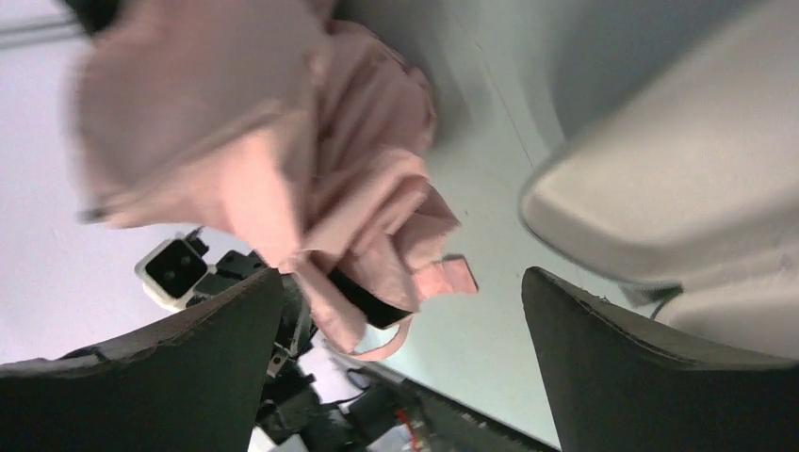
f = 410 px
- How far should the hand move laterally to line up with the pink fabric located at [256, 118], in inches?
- Approximately 2.3in left.
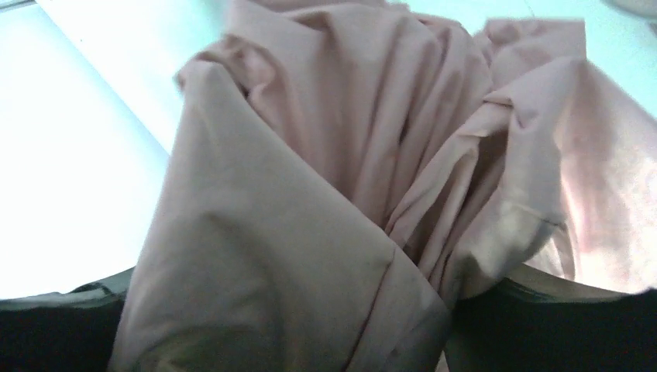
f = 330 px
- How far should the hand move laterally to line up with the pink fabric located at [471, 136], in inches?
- Approximately 1.4in right.
